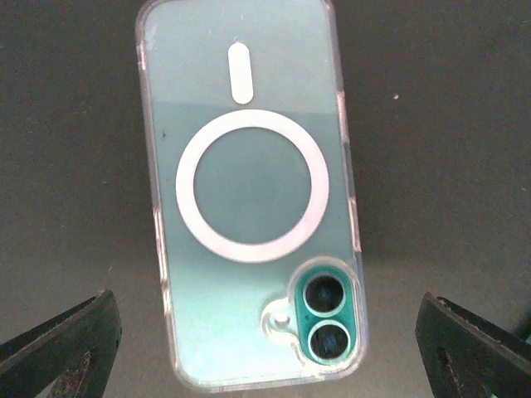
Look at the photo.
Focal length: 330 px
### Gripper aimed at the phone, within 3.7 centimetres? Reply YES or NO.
YES

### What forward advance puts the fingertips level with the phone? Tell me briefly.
Close to 3.4 centimetres.

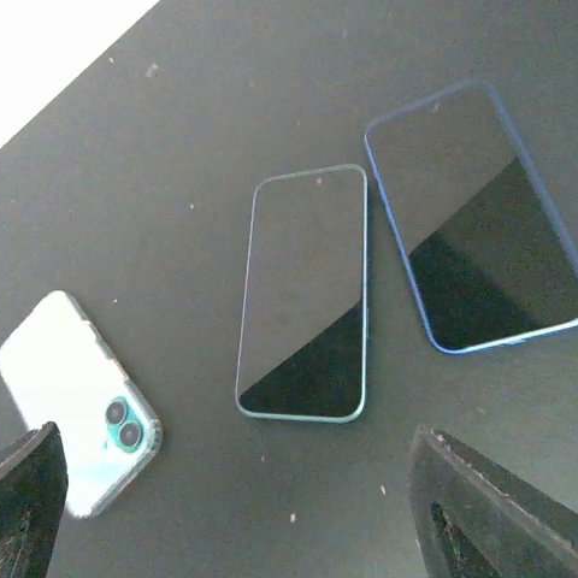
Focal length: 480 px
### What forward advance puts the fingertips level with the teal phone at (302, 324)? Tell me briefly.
Close to 15.6 centimetres.

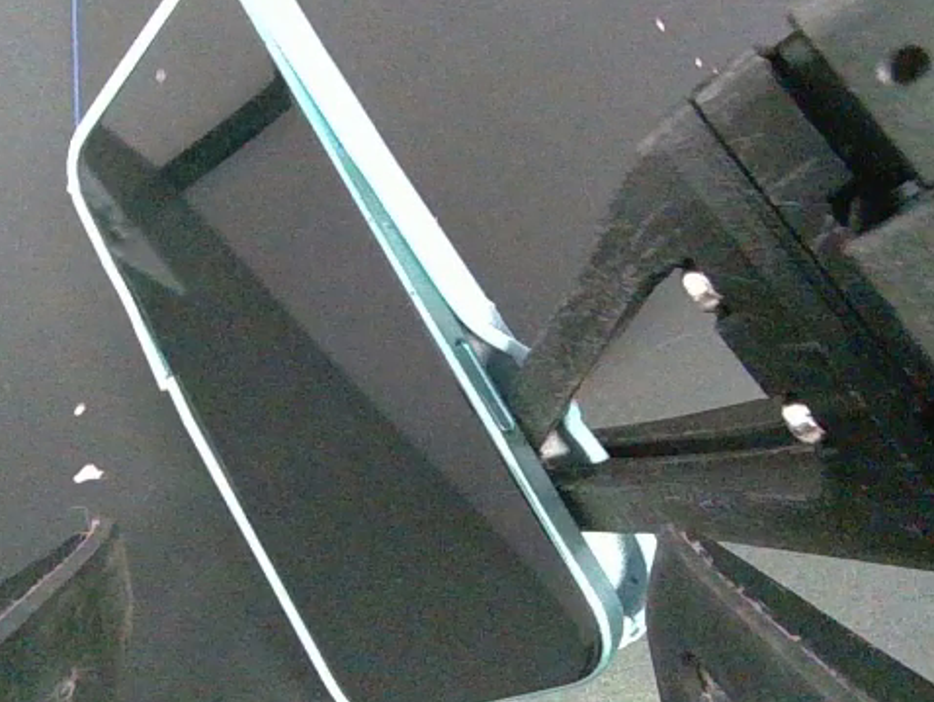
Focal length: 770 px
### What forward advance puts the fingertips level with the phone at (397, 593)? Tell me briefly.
Close to 4.0 centimetres.

